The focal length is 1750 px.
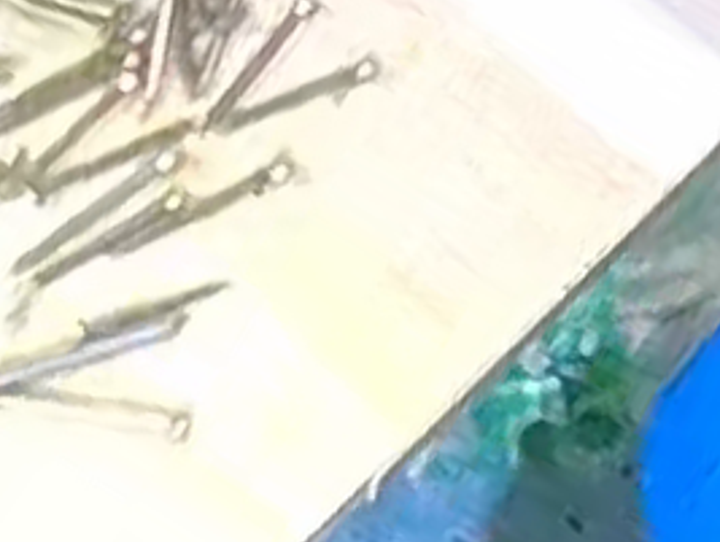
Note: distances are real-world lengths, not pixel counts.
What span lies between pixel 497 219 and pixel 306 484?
0.192 ft

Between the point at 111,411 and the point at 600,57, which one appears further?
the point at 600,57

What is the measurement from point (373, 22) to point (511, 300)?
0.187 ft

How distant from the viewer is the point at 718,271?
749 mm

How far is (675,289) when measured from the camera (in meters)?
0.753

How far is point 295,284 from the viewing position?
0.298 m

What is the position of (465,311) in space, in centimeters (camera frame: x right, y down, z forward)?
(1.8, 0.7, 30.0)

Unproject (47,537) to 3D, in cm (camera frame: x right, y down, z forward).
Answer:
(-5.0, 4.2, 28.1)

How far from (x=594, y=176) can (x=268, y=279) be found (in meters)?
0.061

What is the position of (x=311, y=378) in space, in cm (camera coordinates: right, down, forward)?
(-0.8, 1.8, 29.2)

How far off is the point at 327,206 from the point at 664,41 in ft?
0.230

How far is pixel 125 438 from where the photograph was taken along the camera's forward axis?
0.286 m

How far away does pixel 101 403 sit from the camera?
0.287 m

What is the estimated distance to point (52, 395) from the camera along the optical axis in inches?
11.31

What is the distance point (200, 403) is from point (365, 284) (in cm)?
3.5

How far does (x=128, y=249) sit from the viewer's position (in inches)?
11.67

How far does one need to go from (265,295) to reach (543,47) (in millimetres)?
69

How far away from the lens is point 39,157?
0.301 meters

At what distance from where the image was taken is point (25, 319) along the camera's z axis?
291mm
